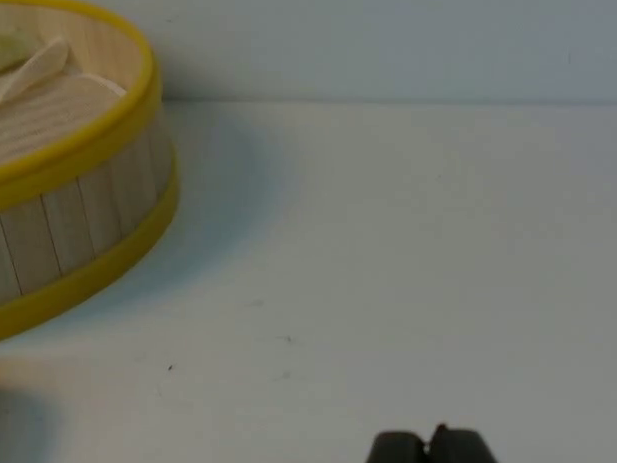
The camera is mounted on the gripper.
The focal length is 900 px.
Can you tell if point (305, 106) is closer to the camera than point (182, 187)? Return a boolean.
False
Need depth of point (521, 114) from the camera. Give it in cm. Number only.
55.8
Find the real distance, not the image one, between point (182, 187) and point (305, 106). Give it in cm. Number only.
11.7
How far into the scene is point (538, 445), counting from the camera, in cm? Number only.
32.1
